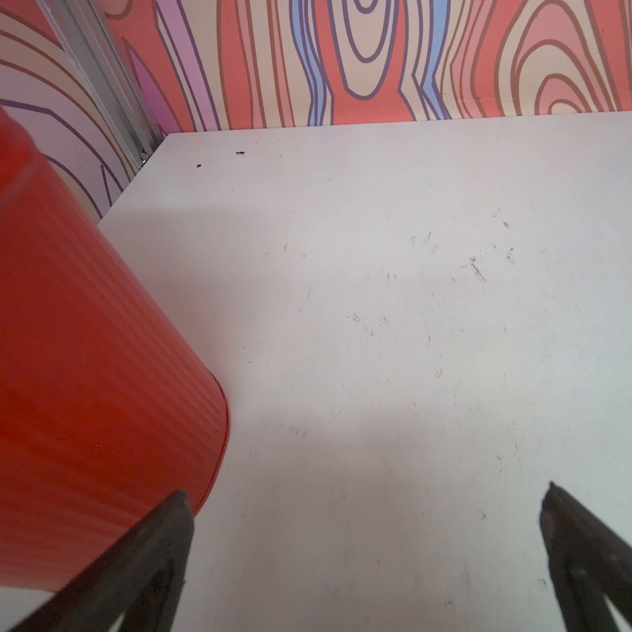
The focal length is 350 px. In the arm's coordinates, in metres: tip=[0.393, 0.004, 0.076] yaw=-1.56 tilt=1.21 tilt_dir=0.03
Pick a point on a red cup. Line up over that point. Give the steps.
Red cup: at (42, 406)
Where the gripper would land: (368, 560)
Gap right in the image ≈ -0.080 m
Gap up in the image ≈ 0.017 m
Image right, in the arm's axes = (cos(yaw), sin(yaw)) = (cos(-1.56), sin(-1.56)) = (0.011, -1.000)
Image up, in the arm's axes = (-sin(yaw), cos(yaw)) = (1.000, 0.011)
Move = gap right * image right + gap up * image up = -0.080 * (0.011, -1.000) + 0.017 * (1.000, 0.011) = (0.016, 0.080) m
Goal = tip + move = (0.393, 0.004) + (0.016, 0.080) = (0.409, 0.084) m
Length of the move = sqrt(0.016^2 + 0.080^2) = 0.082 m
Lined up before moving (within 0.02 m)? 0.082 >= 0.02, so no
